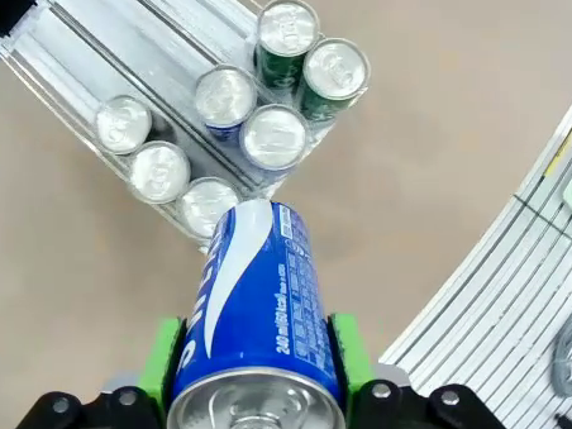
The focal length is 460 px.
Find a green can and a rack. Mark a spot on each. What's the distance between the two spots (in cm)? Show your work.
Green can: pixel (337, 66), depth ≈ 35.1 cm
Rack: pixel (143, 15), depth ≈ 49.1 cm
Gap in the image plane ≈ 22.3 cm
Depth gap = 49.1 − 35.1 = 14.0 cm
Distance = √(gap in the image plane² + depth gap²) = √(22.3² + 14.0²) = 26.3 cm
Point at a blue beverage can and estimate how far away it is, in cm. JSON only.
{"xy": [254, 416], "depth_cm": 10.8}
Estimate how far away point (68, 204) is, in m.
0.493
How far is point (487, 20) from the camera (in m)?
0.493
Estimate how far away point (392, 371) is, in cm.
11.7
